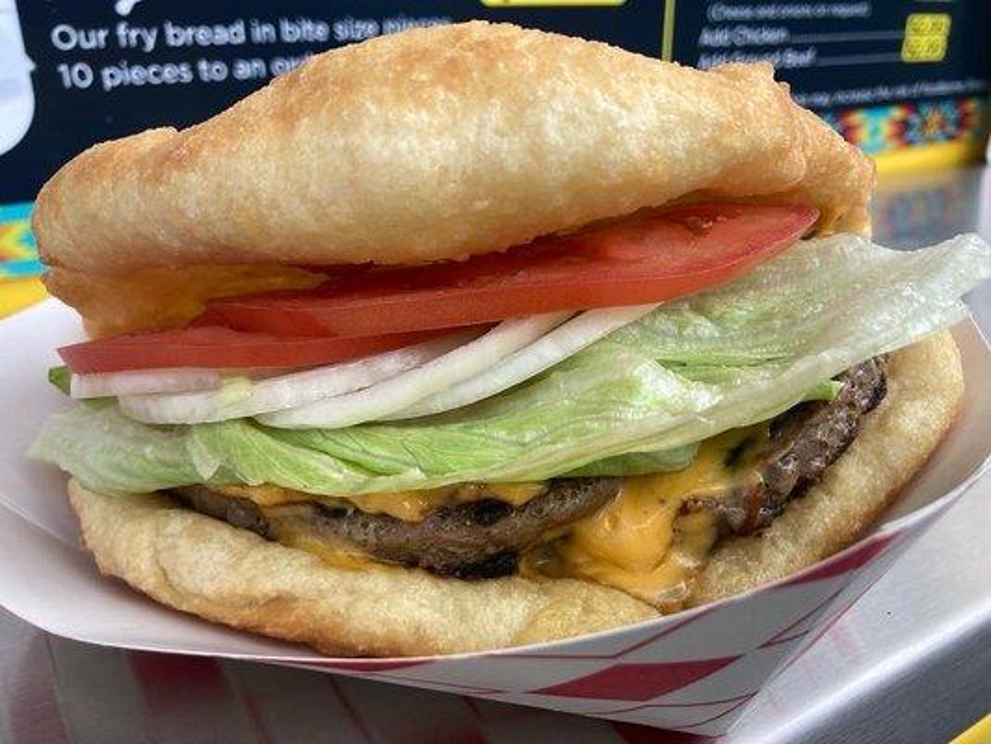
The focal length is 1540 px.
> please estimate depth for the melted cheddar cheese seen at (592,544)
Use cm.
24.1 cm
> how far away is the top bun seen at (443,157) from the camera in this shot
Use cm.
21.6 cm
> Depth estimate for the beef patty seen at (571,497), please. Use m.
0.237 m
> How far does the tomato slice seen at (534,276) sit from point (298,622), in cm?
6.3 cm
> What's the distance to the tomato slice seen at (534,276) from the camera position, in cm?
23.4 cm
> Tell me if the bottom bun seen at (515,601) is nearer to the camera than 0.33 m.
yes
